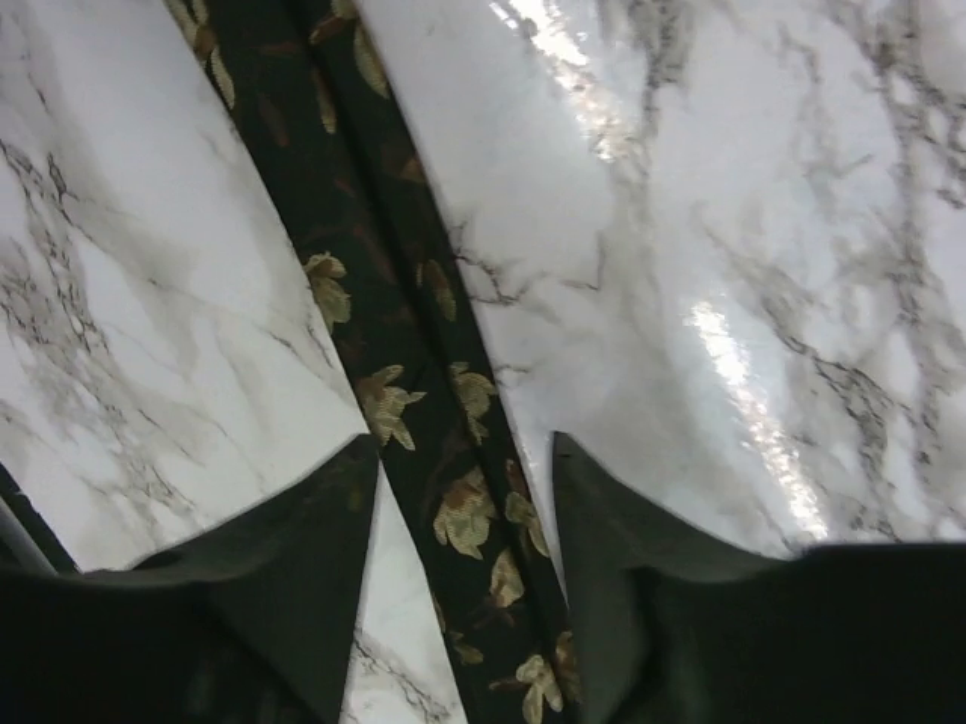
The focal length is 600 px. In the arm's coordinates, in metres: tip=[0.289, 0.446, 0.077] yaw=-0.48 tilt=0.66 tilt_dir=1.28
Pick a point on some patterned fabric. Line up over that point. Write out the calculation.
Patterned fabric: pixel (293, 67)
Where the gripper would land: (490, 390)
Offset right in the image ≈ -0.057 m
Offset up in the image ≈ 0.100 m
Image right, in the arm's axes = (cos(yaw), sin(yaw)) = (cos(-0.48), sin(-0.48)) = (0.887, -0.462)
Image up, in the arm's axes = (-sin(yaw), cos(yaw)) = (0.462, 0.887)
Move = offset right × image right + offset up × image up = -0.057 × (0.887, -0.462) + 0.100 × (0.462, 0.887) = (-0.004, 0.115) m
Goal = tip + move = (0.289, 0.446) + (-0.004, 0.115) = (0.285, 0.561) m
Distance to move = √((-0.004)² + 0.115²) = 0.115 m
Lined up already (within 0.02 m)? 0.115 ≥ 0.02, so no
